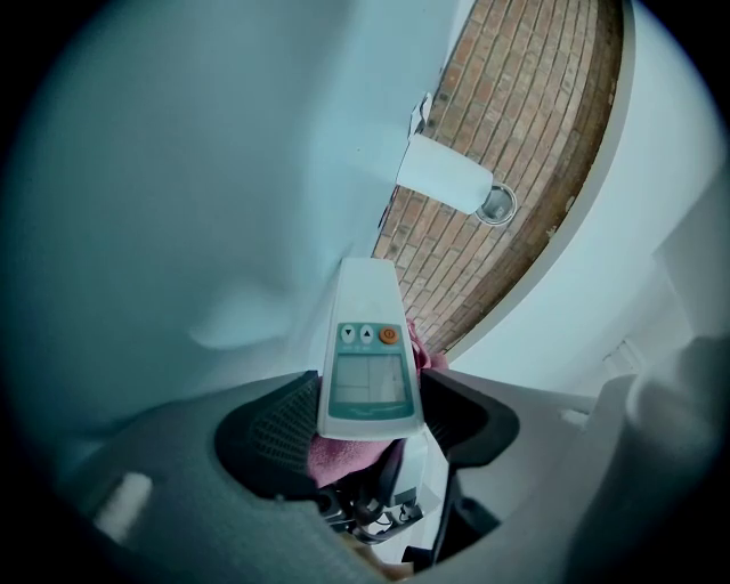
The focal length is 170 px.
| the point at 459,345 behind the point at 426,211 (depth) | 25.8 cm |
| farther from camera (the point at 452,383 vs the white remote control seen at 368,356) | The white remote control seen at 368,356 |
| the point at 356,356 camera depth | 9.6 cm |
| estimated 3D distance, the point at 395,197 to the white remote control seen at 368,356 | 65.2 cm |
